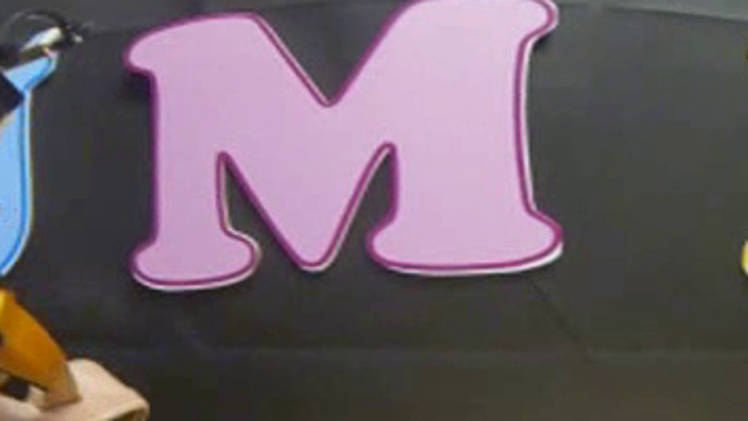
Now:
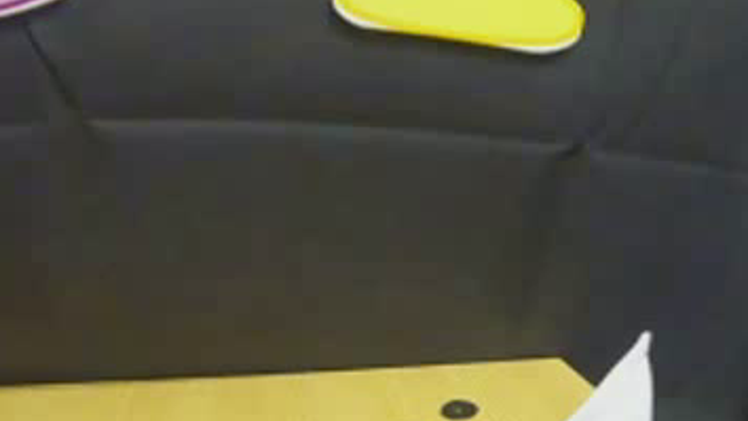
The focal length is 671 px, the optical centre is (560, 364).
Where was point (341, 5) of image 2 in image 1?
out of view
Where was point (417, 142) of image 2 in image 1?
out of view
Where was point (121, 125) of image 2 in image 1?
[604, 347]
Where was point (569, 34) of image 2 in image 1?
out of view
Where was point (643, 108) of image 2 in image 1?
out of view
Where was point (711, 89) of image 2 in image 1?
out of view
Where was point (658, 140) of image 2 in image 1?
out of view
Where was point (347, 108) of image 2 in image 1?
out of view
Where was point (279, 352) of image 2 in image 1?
out of view
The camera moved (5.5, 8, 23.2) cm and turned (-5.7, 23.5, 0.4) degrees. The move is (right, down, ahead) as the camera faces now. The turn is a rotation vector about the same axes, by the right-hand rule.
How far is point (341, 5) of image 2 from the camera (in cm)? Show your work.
Match in image 1: out of view, so can't triangulate
Estimated depth ~ 31.8 cm
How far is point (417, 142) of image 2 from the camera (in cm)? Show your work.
Match in image 1: out of view, so can't triangulate
Estimated depth ~ 38.2 cm
